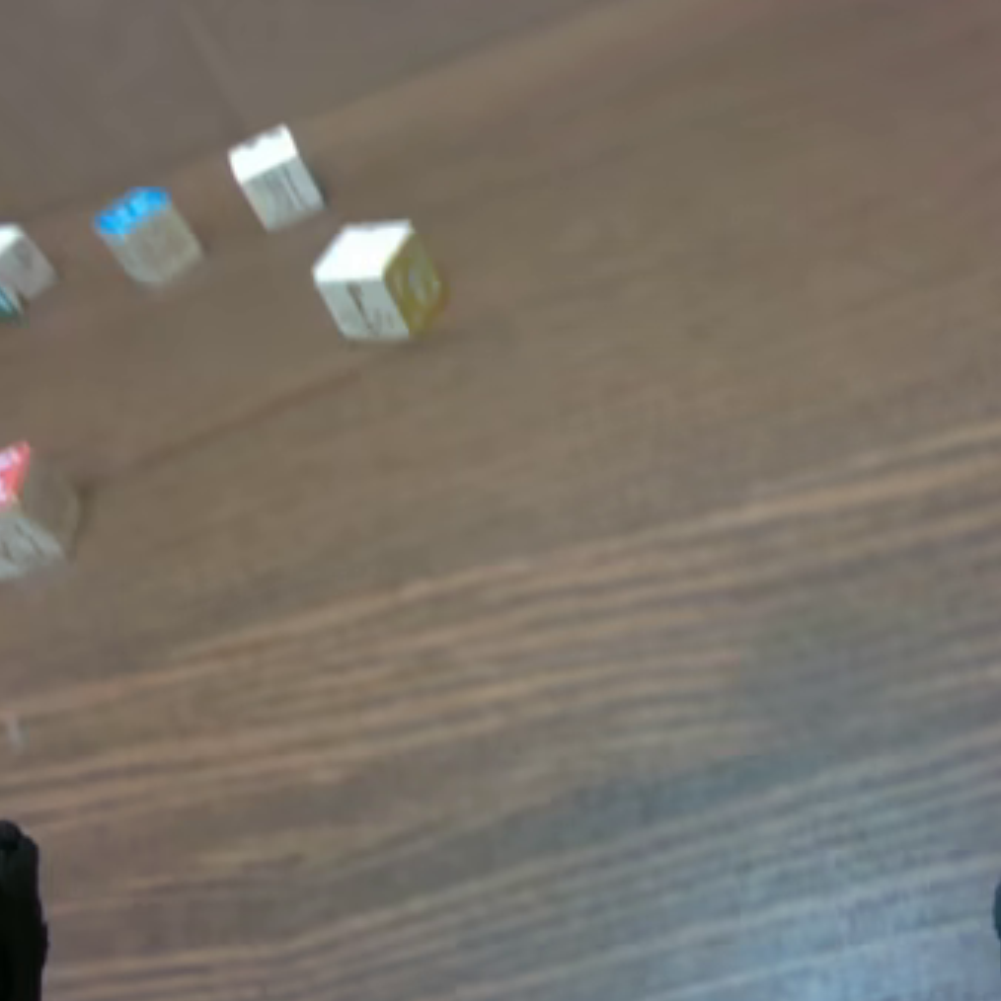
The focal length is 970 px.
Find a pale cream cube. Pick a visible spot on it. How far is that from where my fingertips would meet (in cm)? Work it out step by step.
Where the fingertips would meet: pixel (540, 879), depth ≈ 9.5 cm
Pale cream cube: pixel (276, 185), depth ≈ 43.0 cm
Ahead = object depth - fingertip depth = 43.0 - 9.5 = 33.5 cm
Right of the fingertips ≈ -11.9 cm
Down from the fingertips ≈ -18.8 cm
Distance = √(ahead² + right² + down²) = √(33.5² + (-11.9)² + (-18.8)²) = 40.2 cm
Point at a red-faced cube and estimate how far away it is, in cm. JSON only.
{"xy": [7, 504], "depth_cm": 30.6}
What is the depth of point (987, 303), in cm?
26.7
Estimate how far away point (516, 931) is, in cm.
19.3
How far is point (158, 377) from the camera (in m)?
0.39
